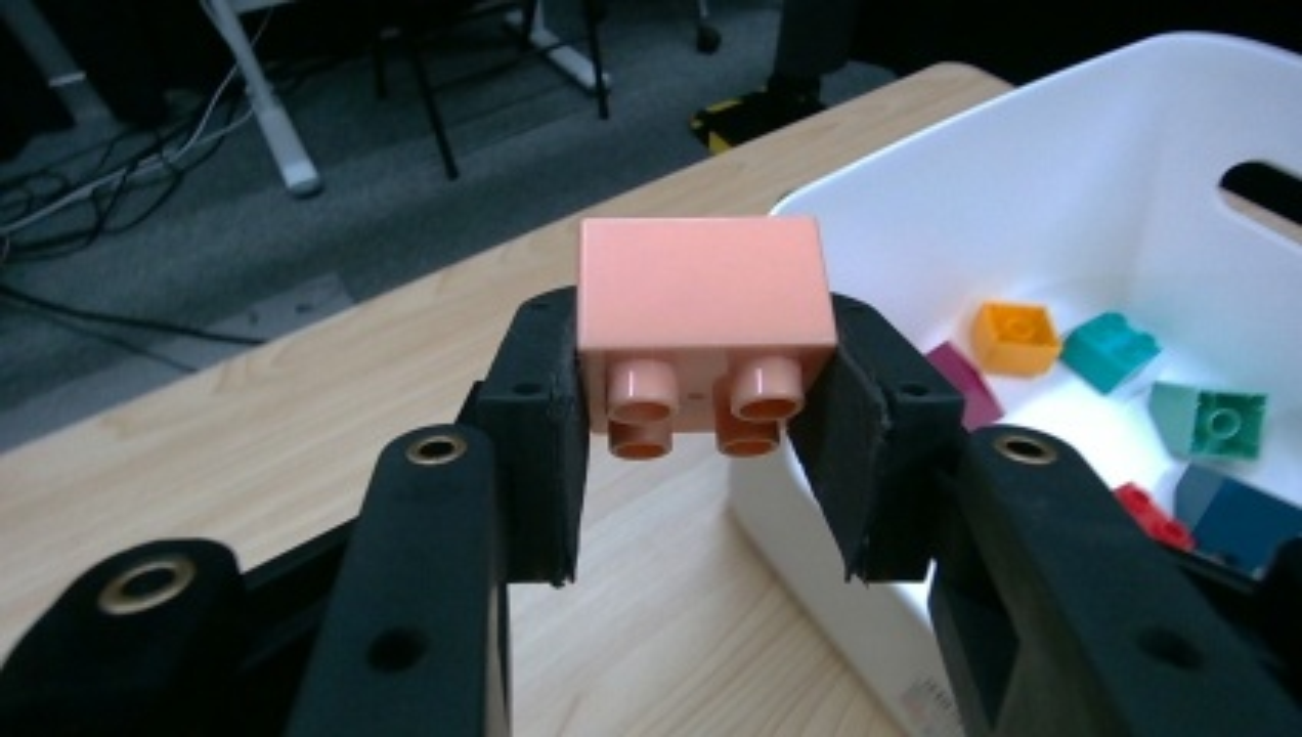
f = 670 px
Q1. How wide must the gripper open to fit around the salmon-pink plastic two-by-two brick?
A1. ~34 mm

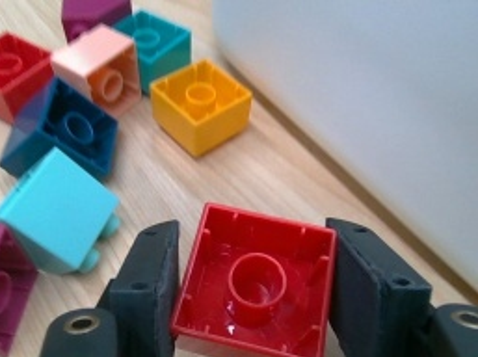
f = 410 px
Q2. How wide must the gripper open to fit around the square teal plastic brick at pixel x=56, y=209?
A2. ~30 mm

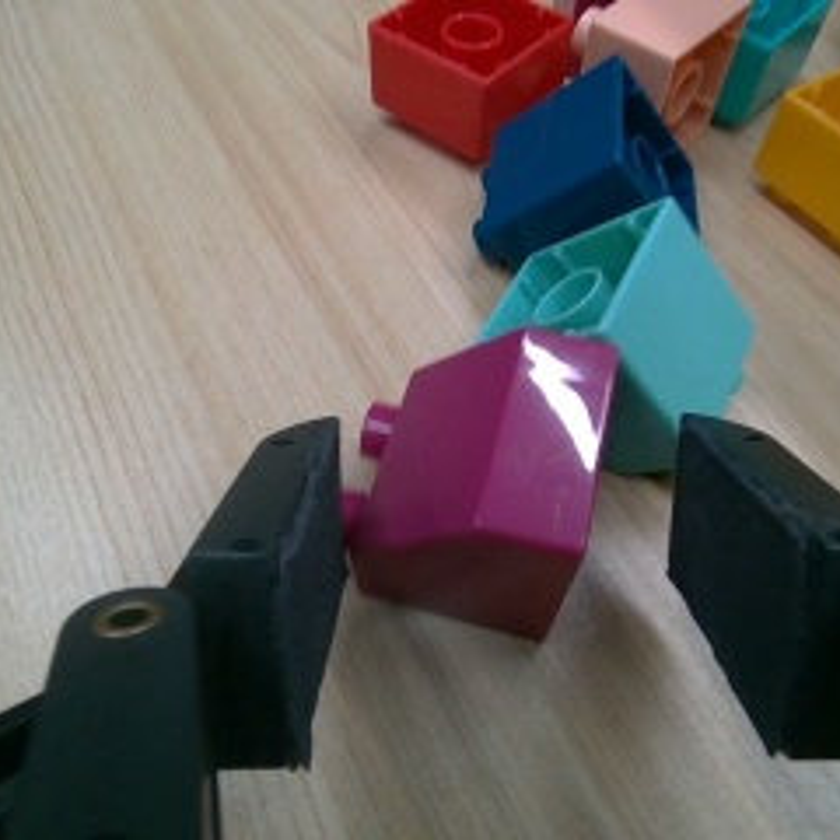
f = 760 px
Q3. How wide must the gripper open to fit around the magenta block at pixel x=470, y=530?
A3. ~27 mm

